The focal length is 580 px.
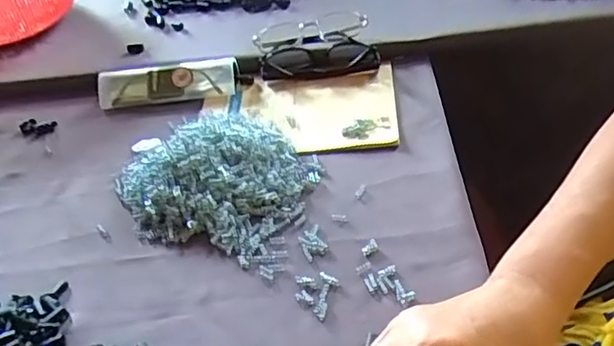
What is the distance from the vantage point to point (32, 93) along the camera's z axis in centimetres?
73.5

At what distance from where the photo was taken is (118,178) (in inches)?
23.15

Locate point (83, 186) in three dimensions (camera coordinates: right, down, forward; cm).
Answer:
(-21.7, 1.5, 59.6)

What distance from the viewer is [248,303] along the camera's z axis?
0.459m

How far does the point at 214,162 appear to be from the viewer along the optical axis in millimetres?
546

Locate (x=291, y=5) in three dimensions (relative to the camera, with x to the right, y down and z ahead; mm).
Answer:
(-19, -220, 791)

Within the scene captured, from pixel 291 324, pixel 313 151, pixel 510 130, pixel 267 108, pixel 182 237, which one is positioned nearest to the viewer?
pixel 291 324

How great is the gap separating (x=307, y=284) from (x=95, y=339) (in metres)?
0.169

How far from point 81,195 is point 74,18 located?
36.4 cm

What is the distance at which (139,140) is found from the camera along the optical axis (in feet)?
2.087

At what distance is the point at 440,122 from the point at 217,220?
0.800 feet

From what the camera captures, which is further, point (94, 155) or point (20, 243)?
point (94, 155)

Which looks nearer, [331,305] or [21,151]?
[331,305]

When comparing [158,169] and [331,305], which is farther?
[158,169]

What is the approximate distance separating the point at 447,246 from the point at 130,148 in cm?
34.8

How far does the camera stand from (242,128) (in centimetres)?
58.3

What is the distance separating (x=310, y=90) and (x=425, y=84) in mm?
127

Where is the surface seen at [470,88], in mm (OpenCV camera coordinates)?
(206, -106, 719)

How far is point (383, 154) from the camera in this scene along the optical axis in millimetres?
561

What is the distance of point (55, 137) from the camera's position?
2.180ft

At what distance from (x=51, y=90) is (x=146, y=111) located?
0.136 m

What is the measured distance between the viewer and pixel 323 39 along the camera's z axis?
2.273ft

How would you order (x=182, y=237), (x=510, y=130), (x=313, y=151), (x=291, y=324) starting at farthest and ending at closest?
1. (x=510, y=130)
2. (x=313, y=151)
3. (x=182, y=237)
4. (x=291, y=324)
